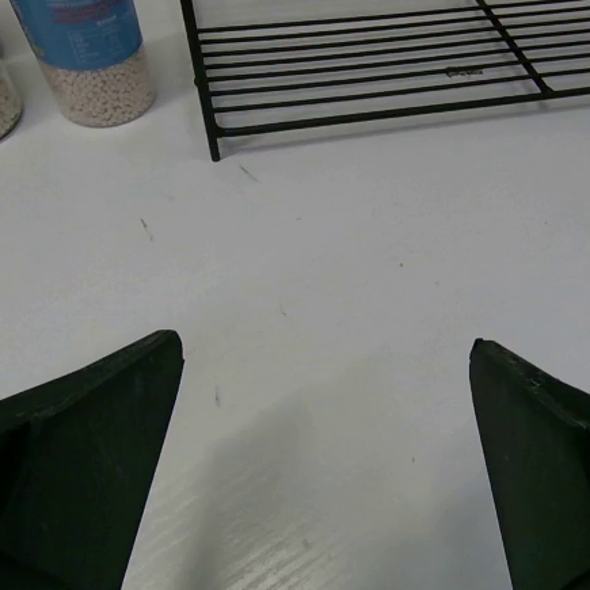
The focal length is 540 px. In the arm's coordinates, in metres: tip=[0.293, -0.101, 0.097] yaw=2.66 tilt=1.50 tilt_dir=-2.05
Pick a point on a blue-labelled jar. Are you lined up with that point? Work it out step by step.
Blue-labelled jar: at (80, 35)
Spot straight below the gripper: (318, 451)
Error right in the picture ≈ -0.130 m
Error up in the picture ≈ 0.188 m
Picture right, in the arm's axes = (cos(yaw), sin(yaw)) = (cos(2.66), sin(2.66)) = (-0.886, 0.463)
Picture up, in the arm's axes = (-sin(yaw), cos(yaw)) = (-0.463, -0.886)
Move = error right × picture right + error up × picture up = -0.130 × (-0.886, 0.463) + 0.188 × (-0.463, -0.886) = (0.028, -0.227) m
Goal = tip + move = (0.293, -0.101) + (0.028, -0.227) = (0.321, -0.328) m
Distance to move = √(0.028² + (-0.227)²) = 0.229 m
Lined up (within 0.02 m)? 0.229 ≥ 0.02, so no
